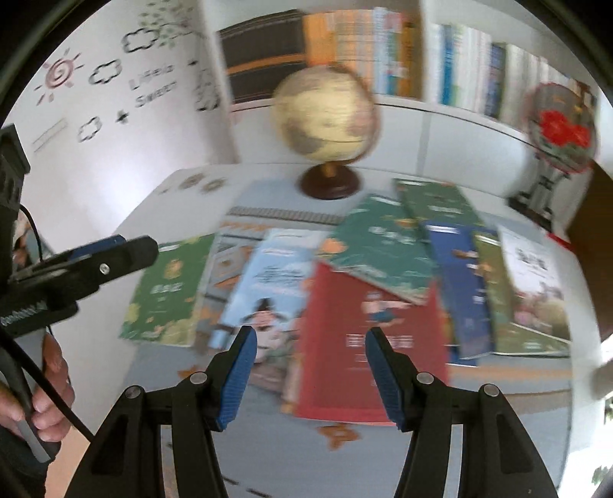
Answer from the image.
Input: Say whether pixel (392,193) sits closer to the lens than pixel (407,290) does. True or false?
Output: False
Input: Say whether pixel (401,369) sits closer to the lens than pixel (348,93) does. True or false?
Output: True
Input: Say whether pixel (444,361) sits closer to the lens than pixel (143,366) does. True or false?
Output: True
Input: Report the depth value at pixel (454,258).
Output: About 31.0 centimetres
